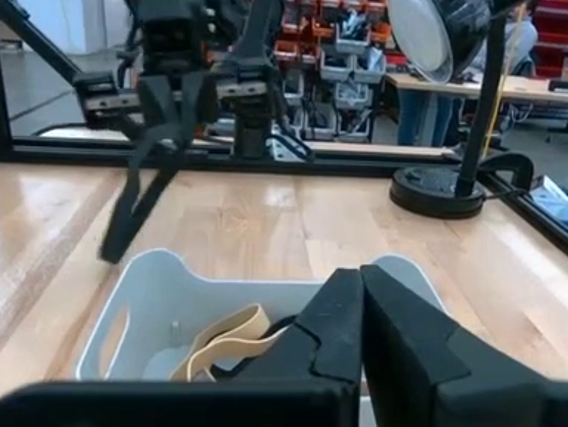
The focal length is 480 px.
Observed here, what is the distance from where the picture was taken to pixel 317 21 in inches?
81.88

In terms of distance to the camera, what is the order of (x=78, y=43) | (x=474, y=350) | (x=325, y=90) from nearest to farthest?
(x=474, y=350) < (x=325, y=90) < (x=78, y=43)

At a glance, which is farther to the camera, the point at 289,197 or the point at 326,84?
the point at 326,84

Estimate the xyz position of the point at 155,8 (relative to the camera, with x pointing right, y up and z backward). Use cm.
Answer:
(-11.4, 18.3, -42.7)

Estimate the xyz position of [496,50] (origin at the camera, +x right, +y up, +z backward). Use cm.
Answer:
(24.1, 18.4, -52.1)

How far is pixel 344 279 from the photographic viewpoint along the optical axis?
3.68 inches

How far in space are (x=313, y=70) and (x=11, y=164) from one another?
5.510 ft

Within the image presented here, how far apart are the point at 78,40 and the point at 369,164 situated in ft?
15.469

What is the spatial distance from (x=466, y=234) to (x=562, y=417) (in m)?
0.562

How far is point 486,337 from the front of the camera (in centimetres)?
38.5

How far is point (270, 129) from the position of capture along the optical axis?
0.696 meters

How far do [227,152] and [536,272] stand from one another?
452 mm

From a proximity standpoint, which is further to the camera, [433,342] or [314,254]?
[314,254]

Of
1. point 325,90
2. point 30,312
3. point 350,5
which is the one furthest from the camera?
point 325,90

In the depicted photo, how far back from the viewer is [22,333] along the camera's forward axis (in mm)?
360

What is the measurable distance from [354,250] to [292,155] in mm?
248

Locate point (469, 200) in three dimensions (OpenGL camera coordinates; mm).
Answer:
(238, 17, -597)

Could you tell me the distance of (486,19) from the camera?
0.453 meters

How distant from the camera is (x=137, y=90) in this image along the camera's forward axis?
443 mm

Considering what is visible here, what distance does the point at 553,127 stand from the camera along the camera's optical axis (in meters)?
4.094

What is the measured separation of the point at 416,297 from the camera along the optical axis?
3.29 inches

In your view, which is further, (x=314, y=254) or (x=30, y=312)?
(x=314, y=254)

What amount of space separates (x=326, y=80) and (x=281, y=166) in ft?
5.023
